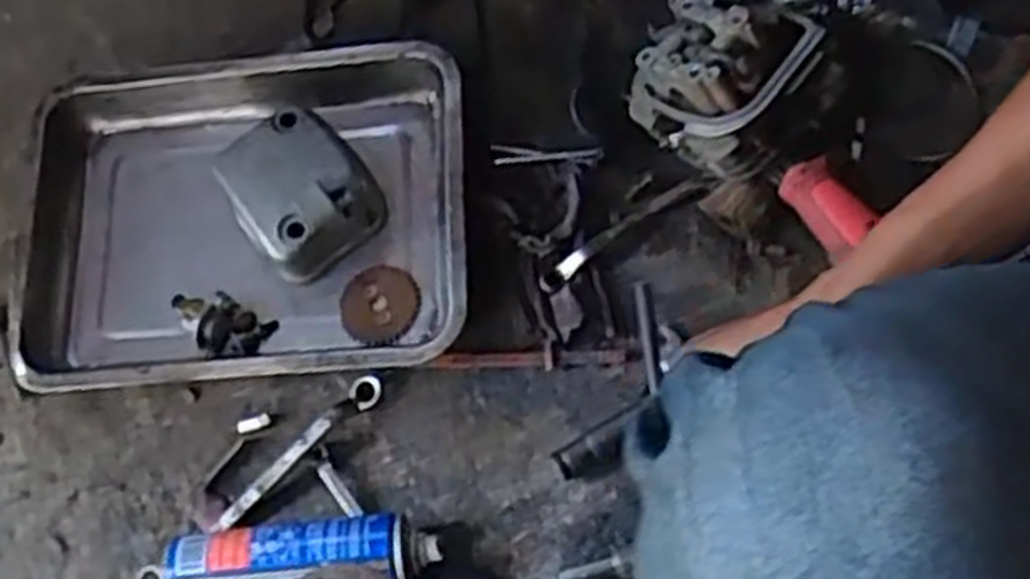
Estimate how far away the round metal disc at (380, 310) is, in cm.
82.2
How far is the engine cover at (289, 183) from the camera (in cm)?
83.3
